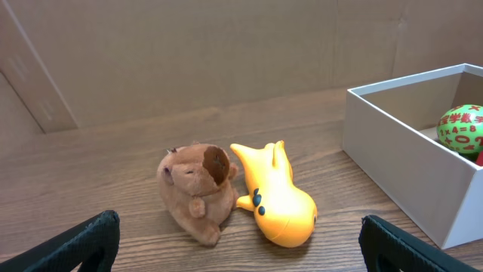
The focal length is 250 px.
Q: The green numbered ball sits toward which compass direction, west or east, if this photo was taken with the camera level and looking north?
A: east
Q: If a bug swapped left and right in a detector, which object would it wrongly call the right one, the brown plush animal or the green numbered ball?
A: the brown plush animal
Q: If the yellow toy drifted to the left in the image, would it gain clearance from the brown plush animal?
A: no
